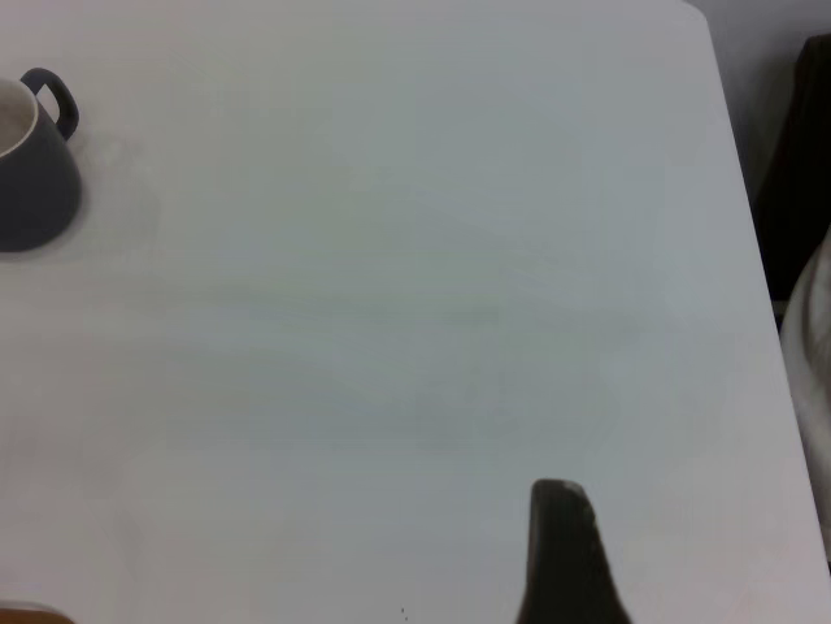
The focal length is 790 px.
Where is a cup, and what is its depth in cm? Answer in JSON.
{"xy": [39, 169], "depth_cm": 49.0}
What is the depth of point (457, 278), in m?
0.531
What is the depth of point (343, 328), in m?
0.512
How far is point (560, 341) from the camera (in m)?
0.511
